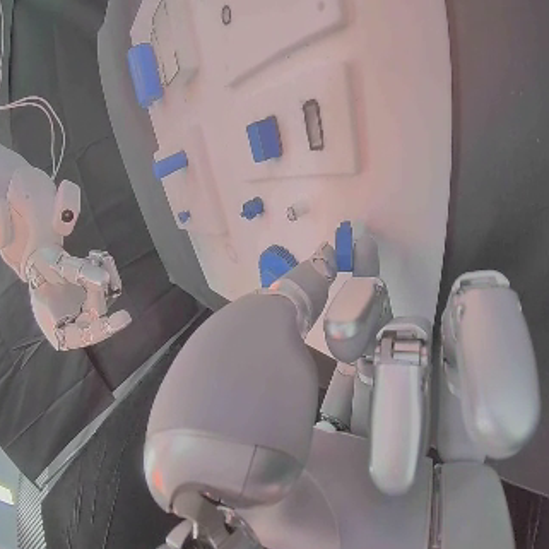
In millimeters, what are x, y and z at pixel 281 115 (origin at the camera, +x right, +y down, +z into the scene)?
(2, -85, 144)

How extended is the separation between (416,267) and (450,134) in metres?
0.067

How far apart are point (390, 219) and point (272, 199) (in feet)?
0.340

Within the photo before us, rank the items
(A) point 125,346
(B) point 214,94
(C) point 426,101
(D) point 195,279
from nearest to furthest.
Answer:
(C) point 426,101 < (B) point 214,94 < (D) point 195,279 < (A) point 125,346

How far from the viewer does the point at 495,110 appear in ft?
0.214

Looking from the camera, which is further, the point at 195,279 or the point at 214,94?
the point at 195,279

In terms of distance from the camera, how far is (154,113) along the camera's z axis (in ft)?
0.990

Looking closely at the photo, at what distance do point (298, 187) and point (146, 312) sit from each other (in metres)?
1.347

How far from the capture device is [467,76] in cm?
6.9

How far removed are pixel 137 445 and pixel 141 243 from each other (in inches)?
30.63

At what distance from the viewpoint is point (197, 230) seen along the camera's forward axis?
0.319m

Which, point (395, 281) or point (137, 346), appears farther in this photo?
point (137, 346)

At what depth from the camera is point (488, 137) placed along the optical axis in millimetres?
73

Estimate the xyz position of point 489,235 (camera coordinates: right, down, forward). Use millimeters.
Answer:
(112, -20, 88)

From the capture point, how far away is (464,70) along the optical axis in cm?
6.9

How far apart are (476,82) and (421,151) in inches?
1.58

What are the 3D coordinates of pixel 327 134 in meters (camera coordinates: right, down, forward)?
(0.029, -0.067, 0.126)

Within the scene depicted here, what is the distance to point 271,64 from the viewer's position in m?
0.136

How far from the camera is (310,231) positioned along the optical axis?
182 mm

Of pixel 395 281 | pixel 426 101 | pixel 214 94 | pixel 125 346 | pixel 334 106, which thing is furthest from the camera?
pixel 125 346

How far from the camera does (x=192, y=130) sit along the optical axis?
0.755 ft

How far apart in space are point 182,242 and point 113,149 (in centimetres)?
82.1
